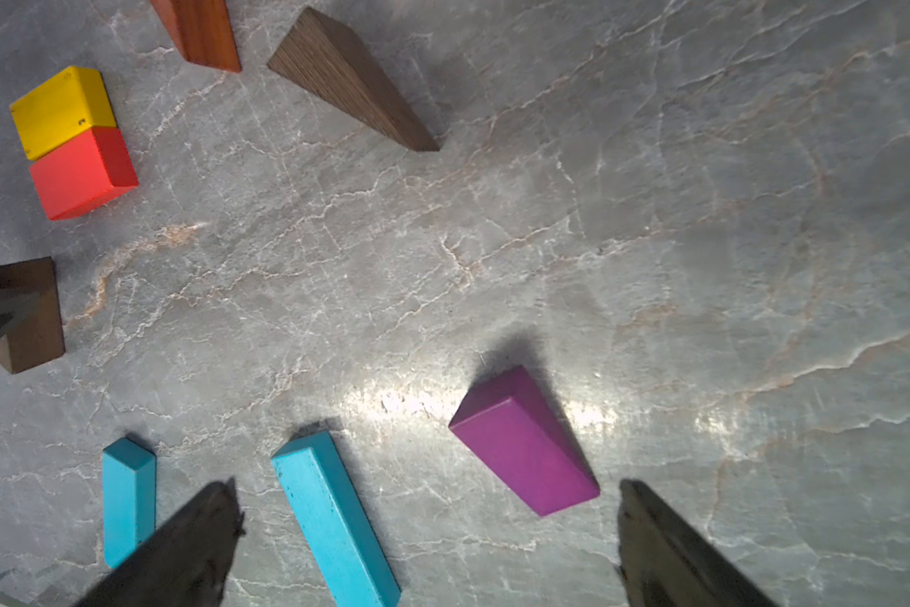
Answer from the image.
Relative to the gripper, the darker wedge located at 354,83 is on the left.
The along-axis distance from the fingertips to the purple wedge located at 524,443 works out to 56 mm.
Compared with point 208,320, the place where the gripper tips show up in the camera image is lower.
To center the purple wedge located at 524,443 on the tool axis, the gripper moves 39 mm to the right and 41 mm down.
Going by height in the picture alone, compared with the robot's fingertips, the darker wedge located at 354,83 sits higher.
